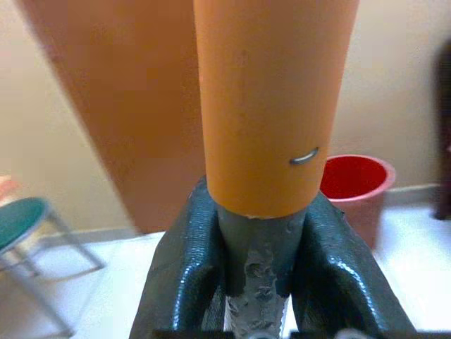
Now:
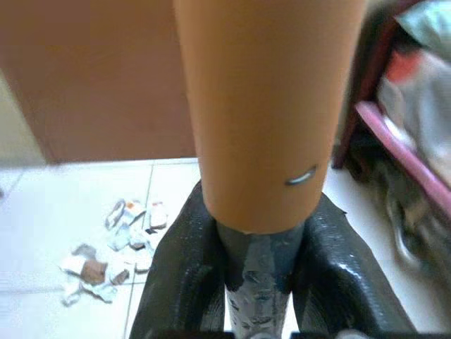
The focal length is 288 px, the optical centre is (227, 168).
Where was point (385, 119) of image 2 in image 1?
out of view
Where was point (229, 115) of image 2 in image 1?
moved
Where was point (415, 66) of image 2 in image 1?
out of view
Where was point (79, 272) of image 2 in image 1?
out of view
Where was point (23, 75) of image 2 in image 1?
[116, 162]
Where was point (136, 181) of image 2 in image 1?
hidden
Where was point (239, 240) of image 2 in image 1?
on the gripper
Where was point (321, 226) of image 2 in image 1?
on the gripper
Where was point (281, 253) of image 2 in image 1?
on the gripper
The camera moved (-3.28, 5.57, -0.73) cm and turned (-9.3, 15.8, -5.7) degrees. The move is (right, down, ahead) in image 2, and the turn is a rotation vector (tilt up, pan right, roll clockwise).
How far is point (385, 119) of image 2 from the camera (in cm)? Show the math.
Same point in image 1: out of view, so can't triangulate
Depth by eye ≈ 93.4 cm
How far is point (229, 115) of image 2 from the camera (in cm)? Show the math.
Same point in image 1: it moved, so can't triangulate
Depth by eye ≈ 5.6 cm
